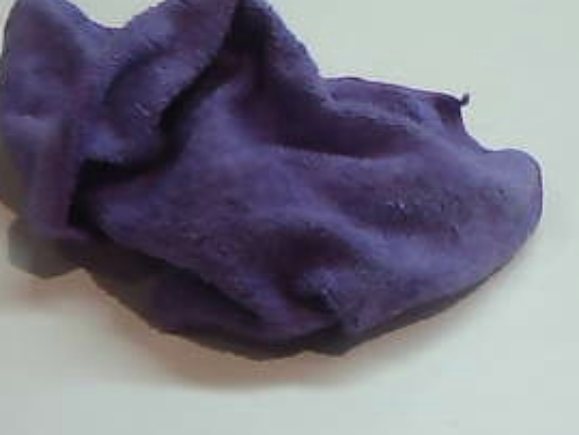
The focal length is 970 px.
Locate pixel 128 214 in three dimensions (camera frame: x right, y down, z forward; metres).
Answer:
(-0.049, -0.001, 0.302)

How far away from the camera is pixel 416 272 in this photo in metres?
0.301

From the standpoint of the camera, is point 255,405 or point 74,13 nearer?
point 255,405

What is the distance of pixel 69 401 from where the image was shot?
0.932 feet

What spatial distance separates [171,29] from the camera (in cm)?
32.0

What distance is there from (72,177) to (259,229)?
0.205 ft

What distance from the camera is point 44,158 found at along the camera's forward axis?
1.010 ft

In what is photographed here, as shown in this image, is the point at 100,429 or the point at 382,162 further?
the point at 382,162

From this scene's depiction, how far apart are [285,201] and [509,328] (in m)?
0.087

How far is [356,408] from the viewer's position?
0.288 metres

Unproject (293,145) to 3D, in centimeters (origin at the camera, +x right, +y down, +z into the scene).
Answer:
(0.1, -2.3, 31.7)

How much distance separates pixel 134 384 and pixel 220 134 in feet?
0.254

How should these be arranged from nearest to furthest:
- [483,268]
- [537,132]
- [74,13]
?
[483,268] < [74,13] < [537,132]

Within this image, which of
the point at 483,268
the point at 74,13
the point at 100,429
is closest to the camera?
the point at 100,429

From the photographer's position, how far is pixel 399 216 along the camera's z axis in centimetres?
30.6

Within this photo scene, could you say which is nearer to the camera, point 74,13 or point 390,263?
point 390,263

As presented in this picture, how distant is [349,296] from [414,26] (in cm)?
22.7

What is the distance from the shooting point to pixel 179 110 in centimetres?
31.7

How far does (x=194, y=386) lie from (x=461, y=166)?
0.354 feet

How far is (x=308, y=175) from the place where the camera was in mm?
306

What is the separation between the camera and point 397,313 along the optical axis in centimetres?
30.5

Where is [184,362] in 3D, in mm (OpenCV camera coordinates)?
(-31, 43, 297)

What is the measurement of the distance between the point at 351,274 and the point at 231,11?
0.097 meters
